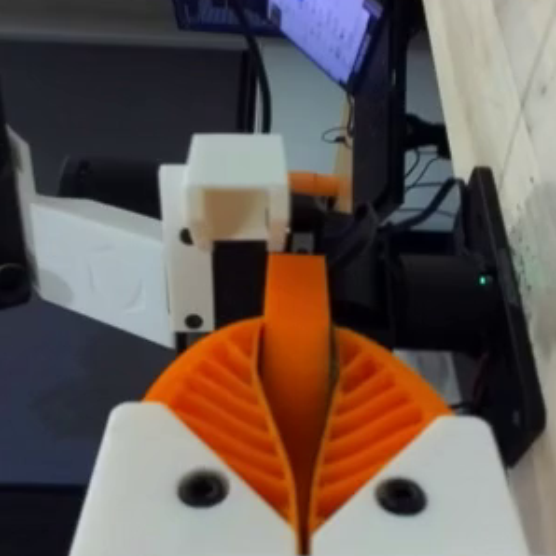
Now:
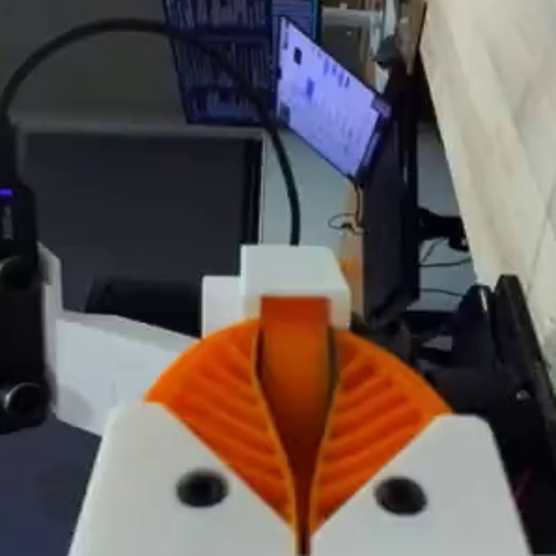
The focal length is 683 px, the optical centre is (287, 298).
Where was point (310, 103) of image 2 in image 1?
[301, 4]
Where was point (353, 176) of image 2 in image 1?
[345, 83]
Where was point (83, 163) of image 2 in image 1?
[73, 72]
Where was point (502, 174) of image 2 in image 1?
[482, 66]
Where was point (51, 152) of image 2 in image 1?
[40, 60]
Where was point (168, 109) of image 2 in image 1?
[157, 15]
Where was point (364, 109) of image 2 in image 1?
[356, 8]
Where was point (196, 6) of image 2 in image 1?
out of view
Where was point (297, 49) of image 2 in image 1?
out of view
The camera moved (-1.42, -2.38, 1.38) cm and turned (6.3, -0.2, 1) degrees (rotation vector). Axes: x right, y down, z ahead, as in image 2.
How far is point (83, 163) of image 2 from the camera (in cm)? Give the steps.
In image 1: (73, 72)
Lens distortion: small
Without the rotation = (73, 72) rotated by (-6.3, 0.2, -1) degrees = (79, 156)
Parallax in y = 156 - 163 = -7 px, too small to triangulate
Estimated depth ≈ 204.8 cm
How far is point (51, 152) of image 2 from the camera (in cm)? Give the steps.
In image 1: (40, 60)
Lens distortion: small
Without the rotation = (40, 60) rotated by (-6.3, 0.2, -1) degrees = (47, 146)
Parallax in y = 146 - 152 = -6 px, too small to triangulate
Estimated depth ≈ 206.1 cm
